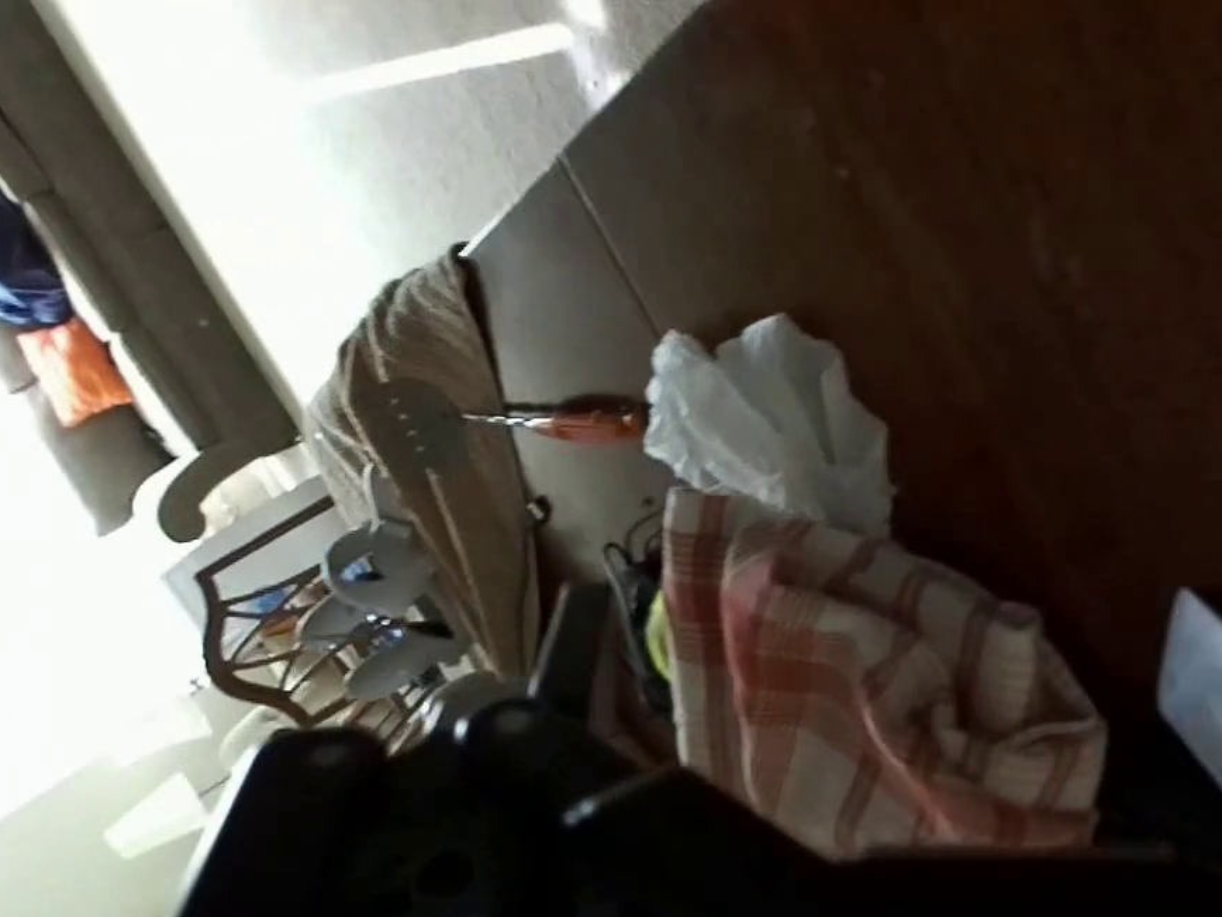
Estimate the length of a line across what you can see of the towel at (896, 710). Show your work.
True span ~ 17.1 cm
Opposite edges: (671, 642), (1101, 772)
Span in the image = sqrt((1101 - 671)**2 + (772 - 642)**2) = 449 px
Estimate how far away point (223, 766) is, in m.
5.11
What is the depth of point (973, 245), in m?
0.31
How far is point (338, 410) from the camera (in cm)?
86.9
